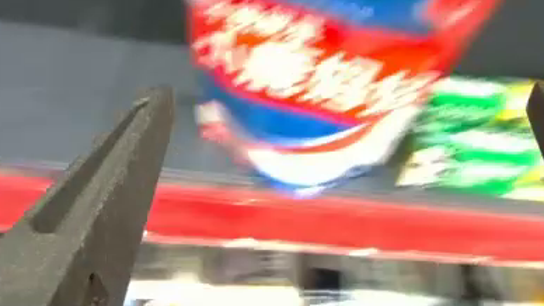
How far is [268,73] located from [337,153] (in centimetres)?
7.0

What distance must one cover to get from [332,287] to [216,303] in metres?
0.164

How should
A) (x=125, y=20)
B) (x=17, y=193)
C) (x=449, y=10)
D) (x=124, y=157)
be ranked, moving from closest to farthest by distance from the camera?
(x=124, y=157) → (x=449, y=10) → (x=17, y=193) → (x=125, y=20)

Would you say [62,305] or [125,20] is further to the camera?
[125,20]

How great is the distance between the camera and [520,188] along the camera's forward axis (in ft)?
1.162

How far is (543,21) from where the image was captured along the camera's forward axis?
552mm

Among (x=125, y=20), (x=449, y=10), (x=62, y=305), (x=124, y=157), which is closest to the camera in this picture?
(x=62, y=305)

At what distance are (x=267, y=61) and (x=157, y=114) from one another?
0.143 metres

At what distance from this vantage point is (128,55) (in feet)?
1.300

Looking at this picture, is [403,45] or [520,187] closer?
[403,45]

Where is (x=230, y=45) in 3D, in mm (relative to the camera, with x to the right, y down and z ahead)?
(-21, -58, 248)

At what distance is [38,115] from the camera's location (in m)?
0.340

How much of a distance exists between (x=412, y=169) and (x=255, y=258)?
39.3cm

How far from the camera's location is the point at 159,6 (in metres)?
0.449

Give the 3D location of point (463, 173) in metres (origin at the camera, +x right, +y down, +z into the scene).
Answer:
(0.146, 0.015, 0.341)

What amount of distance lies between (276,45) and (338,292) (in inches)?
18.90

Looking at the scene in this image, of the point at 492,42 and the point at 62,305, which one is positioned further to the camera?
the point at 492,42

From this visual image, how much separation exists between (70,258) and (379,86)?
205mm

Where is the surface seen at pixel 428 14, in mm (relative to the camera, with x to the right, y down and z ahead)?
(77, -67, 215)

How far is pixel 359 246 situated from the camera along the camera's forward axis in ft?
1.123

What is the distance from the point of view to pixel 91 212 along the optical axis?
0.088m

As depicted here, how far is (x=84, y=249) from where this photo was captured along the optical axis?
8.3 centimetres

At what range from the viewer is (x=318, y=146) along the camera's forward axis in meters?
0.284
